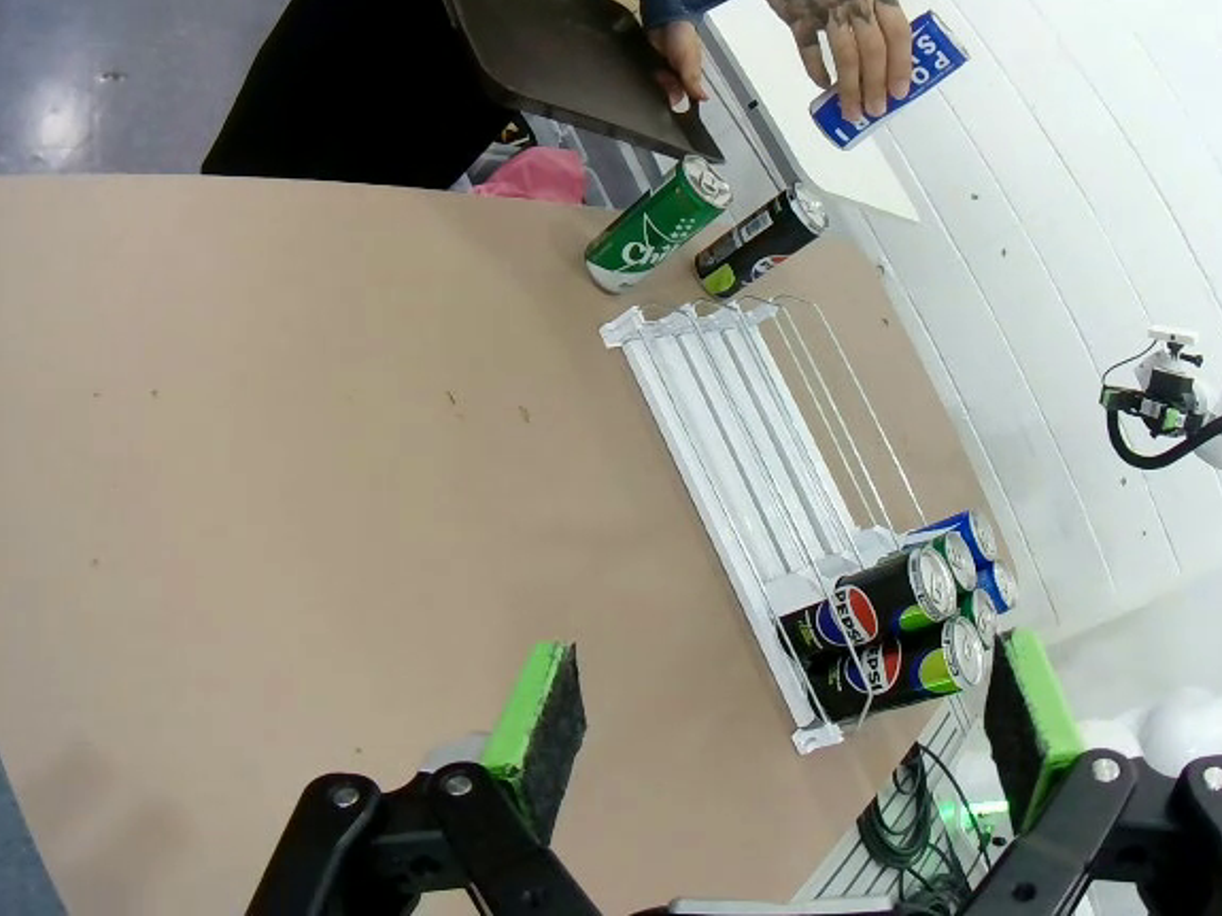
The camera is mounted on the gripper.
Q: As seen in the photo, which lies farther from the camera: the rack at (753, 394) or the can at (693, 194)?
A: The rack
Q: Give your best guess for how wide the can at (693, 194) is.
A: 47 millimeters
